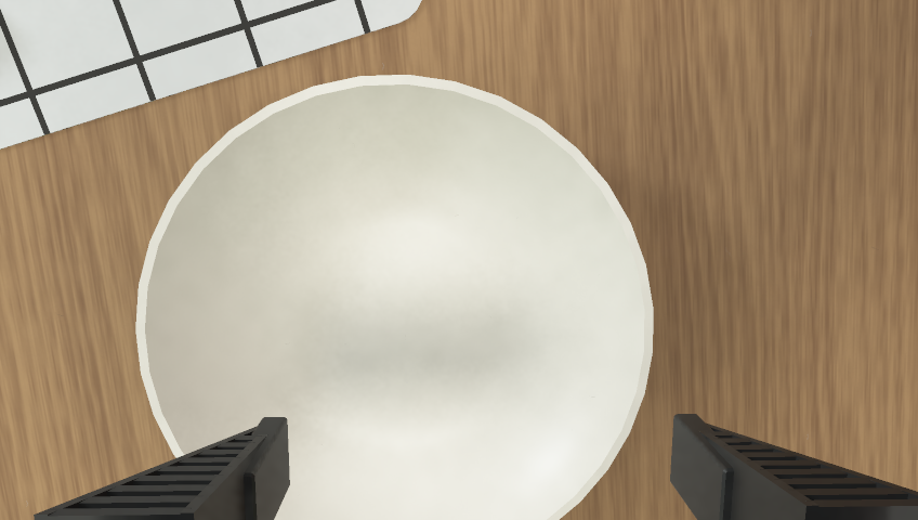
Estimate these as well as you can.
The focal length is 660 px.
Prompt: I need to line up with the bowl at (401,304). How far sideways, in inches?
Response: 1.0 left

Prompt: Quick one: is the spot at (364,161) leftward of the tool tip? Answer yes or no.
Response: yes

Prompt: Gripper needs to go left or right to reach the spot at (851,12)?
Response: right

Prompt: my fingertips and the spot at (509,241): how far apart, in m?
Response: 0.101

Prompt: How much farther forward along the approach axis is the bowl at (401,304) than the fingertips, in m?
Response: 0.094

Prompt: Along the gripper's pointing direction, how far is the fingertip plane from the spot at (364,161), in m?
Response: 0.087

